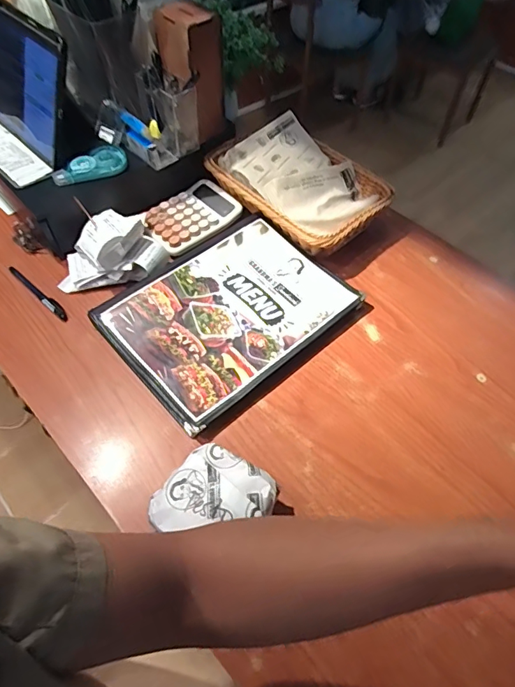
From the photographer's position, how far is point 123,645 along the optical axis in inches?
11.10

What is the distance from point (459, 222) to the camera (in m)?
2.127

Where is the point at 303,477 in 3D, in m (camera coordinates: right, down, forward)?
(0.053, 0.156, 0.542)

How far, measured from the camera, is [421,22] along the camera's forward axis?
2358 millimetres

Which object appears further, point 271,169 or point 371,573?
point 271,169

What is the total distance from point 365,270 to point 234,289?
21.4cm

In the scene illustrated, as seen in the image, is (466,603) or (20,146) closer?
(466,603)

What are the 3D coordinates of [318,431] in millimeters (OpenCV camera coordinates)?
(75, 109, 579)

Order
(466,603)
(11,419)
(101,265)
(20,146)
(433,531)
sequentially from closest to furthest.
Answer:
(433,531) < (466,603) < (101,265) < (20,146) < (11,419)

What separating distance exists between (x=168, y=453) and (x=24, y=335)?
0.304m

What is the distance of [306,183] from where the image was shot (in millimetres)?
763

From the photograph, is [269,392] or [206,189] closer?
[269,392]

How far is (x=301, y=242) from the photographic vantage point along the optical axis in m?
0.708

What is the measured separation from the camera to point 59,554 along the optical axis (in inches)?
9.81

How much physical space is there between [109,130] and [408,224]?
1.645 ft

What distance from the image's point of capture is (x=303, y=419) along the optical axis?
1.927ft

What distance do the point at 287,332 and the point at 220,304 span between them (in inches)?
4.21

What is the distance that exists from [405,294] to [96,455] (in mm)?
495

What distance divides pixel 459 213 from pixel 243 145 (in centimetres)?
170.6

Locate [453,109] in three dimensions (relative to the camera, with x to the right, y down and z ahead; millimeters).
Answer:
(997, -1189, 2377)

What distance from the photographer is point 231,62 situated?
2.636 ft

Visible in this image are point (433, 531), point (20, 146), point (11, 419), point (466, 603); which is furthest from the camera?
point (11, 419)

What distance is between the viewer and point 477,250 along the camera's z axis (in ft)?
6.774
